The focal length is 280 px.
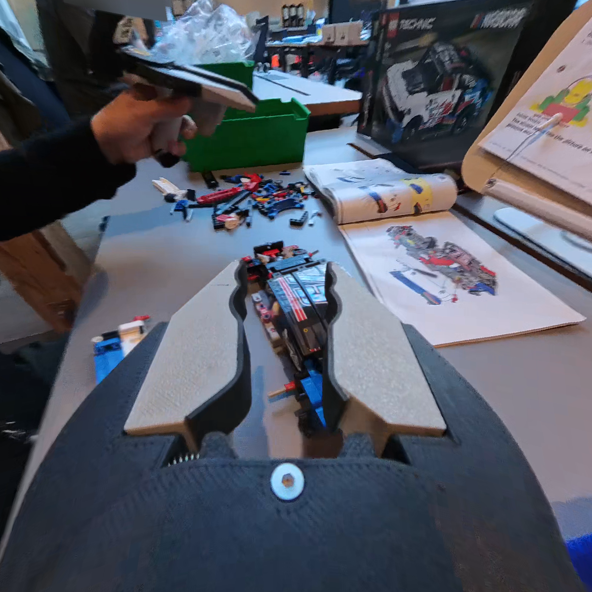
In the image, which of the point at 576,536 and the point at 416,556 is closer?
the point at 416,556

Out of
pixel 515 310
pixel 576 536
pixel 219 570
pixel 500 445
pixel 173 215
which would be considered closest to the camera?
pixel 219 570

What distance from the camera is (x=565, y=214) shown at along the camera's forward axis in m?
0.318

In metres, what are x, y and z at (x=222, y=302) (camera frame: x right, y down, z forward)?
(-0.028, 0.002, 0.102)

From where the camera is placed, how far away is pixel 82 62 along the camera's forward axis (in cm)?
102.9

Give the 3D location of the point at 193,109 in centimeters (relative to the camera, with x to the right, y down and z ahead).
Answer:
(-12.7, -23.1, 33.2)

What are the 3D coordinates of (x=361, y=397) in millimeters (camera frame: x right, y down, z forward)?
(16, 25, 70)

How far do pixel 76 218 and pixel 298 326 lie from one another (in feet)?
7.775

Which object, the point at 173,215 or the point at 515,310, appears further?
the point at 173,215

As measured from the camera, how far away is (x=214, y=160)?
2.062ft

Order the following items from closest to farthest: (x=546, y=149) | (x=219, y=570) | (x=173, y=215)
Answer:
(x=219, y=570)
(x=546, y=149)
(x=173, y=215)

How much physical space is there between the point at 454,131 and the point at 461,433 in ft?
2.010

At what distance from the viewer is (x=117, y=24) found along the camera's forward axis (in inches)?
10.96

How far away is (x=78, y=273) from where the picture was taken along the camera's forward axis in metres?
1.030

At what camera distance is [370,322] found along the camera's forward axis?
0.095m

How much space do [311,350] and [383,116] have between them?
29.00 inches

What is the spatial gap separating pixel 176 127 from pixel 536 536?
0.455 meters

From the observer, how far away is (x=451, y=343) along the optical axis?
0.936 feet

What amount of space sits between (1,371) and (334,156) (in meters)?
0.718

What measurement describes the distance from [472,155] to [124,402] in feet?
1.728

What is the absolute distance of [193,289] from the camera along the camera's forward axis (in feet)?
1.143

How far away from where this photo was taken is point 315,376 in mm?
208

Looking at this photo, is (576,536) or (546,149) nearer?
(576,536)
